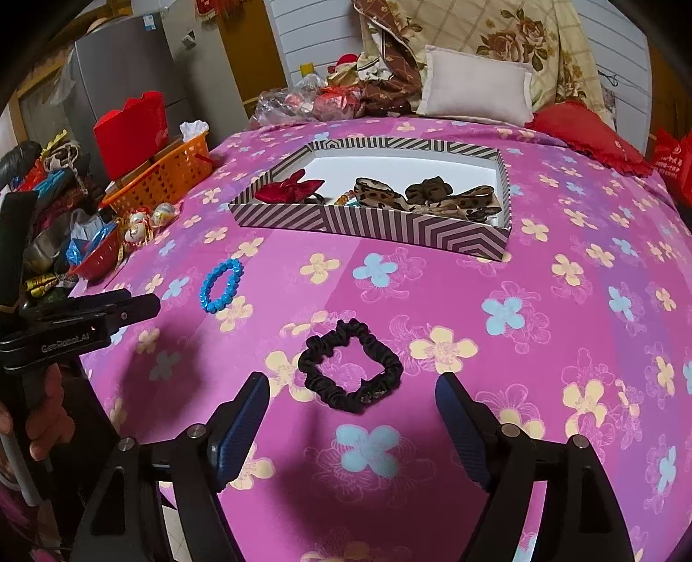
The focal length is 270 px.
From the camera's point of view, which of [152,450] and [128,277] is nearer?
[152,450]

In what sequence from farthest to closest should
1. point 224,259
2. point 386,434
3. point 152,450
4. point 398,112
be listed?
point 398,112
point 224,259
point 386,434
point 152,450

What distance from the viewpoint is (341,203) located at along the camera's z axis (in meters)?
0.304

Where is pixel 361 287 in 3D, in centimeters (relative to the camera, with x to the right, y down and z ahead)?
(1.1, -1.6, 22.4)

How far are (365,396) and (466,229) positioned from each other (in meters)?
0.157

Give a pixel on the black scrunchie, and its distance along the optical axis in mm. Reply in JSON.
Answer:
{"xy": [349, 365], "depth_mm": 180}

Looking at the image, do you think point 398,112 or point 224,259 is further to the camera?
point 398,112

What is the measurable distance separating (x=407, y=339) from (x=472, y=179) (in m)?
0.272

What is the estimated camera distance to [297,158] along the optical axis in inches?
15.91

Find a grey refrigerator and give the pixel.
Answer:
[121,73]

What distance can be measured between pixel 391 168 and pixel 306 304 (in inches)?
10.55

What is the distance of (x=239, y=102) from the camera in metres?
1.118

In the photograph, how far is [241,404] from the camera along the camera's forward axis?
0.086 metres

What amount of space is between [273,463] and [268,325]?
0.112 m

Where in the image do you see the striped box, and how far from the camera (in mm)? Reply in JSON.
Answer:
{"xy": [432, 235], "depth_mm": 226}

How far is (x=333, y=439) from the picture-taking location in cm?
14.9

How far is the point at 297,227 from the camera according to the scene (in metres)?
0.291

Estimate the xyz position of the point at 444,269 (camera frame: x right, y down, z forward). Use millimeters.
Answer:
(84, -33, 220)

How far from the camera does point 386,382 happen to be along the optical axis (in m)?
0.157

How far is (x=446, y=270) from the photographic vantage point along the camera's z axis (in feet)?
0.718

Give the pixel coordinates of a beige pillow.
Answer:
(475, 87)
